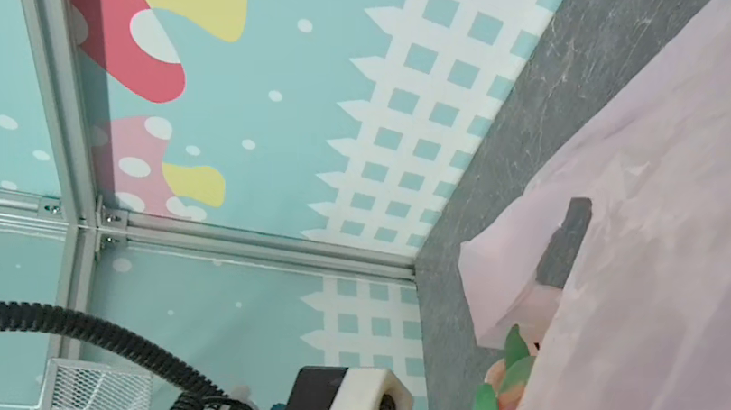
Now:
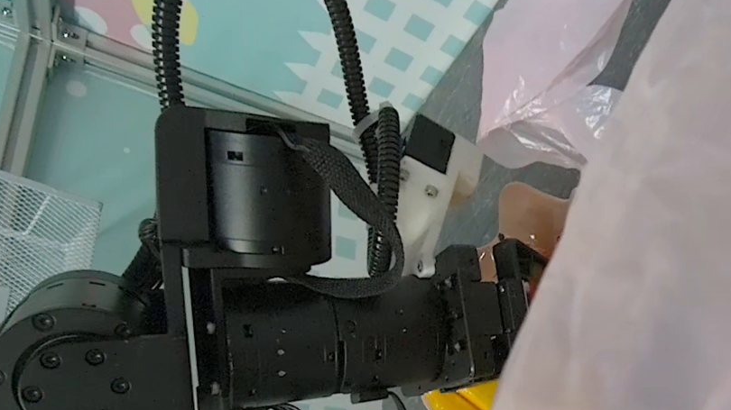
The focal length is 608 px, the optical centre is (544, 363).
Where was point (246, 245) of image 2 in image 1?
moved
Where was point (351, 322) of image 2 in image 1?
moved
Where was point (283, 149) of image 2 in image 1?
moved
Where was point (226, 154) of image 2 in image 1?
moved
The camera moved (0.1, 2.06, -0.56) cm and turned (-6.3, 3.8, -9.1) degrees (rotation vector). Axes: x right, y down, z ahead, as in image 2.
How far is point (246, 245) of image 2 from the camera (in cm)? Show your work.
In image 1: it moved, so can't triangulate
Depth by eye ≈ 25.5 cm
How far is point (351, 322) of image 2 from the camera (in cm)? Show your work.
In image 1: it moved, so can't triangulate
Depth by eye ≈ 29.3 cm
